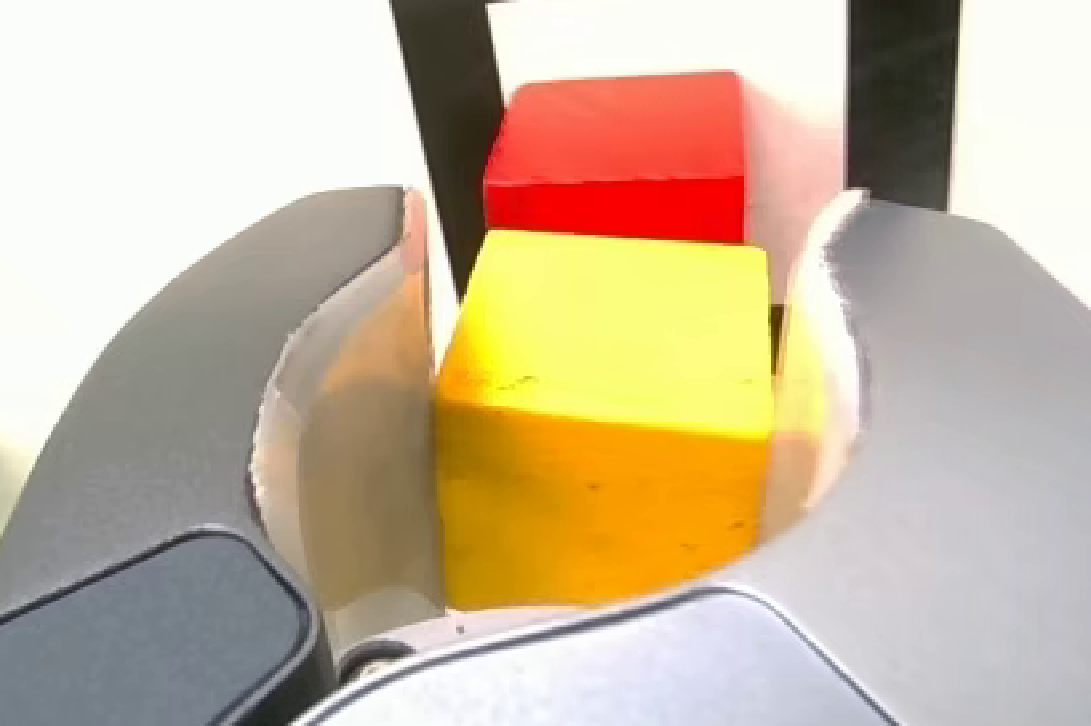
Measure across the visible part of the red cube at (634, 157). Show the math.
Real span ≈ 4.1 cm
Opposite edges: (489, 157), (750, 157)
Span in the image = 750 - 489 = 261 px
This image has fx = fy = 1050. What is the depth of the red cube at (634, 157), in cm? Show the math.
Depth = focal length × real span / span in the image = 1050 × 4.1 / 261 = 16.5 cm
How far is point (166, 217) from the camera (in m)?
0.23
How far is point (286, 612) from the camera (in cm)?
6.8
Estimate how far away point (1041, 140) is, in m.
0.18
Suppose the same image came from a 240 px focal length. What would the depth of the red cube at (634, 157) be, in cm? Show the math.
Depth = focal length × real span / span in the image = 240 × 4.1 / 261 = 3.8 cm
